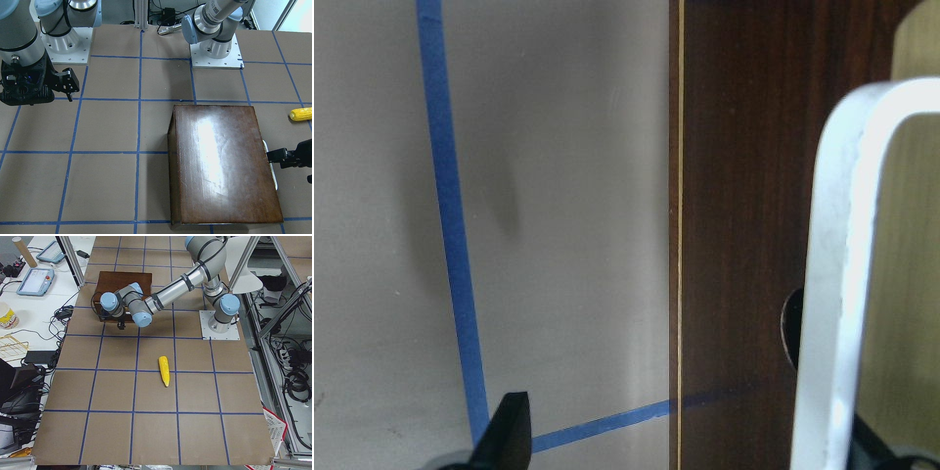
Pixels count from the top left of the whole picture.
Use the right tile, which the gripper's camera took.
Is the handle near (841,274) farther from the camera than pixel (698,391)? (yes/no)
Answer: No
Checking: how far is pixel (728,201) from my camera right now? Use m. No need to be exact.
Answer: Roughly 0.21 metres from the viewpoint.
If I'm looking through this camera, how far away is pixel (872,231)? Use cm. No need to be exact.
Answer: 10 centimetres from the camera.
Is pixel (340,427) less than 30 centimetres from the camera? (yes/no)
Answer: Yes
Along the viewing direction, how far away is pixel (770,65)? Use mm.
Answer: It's about 181 millimetres away.
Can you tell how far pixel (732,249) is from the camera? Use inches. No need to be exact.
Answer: Maybe 8 inches.
